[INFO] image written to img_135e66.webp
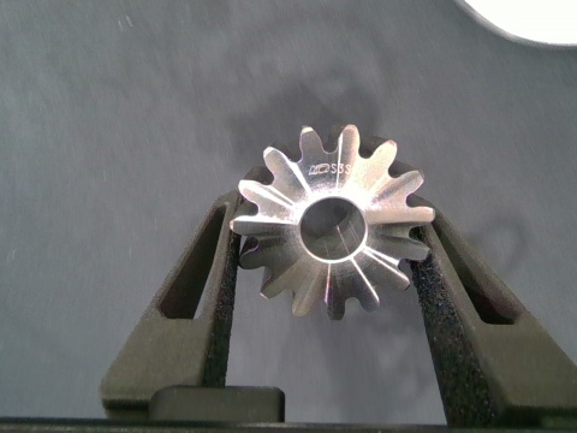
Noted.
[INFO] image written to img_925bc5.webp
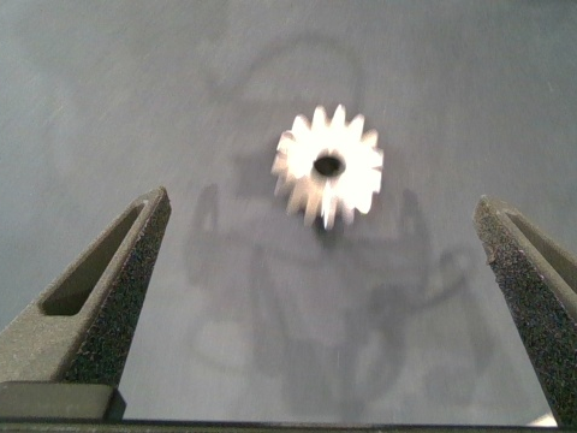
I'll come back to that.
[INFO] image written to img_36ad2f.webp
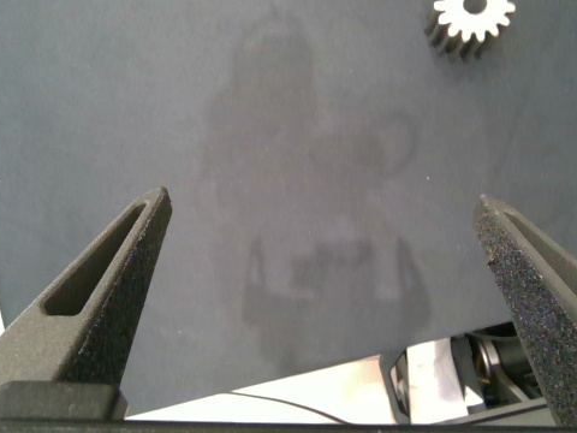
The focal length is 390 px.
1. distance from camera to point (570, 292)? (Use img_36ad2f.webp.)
84 mm
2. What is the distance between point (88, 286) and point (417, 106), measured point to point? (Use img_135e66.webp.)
172 mm
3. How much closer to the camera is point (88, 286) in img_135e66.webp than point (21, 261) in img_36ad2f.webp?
129 mm
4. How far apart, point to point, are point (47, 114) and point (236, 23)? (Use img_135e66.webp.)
89 mm
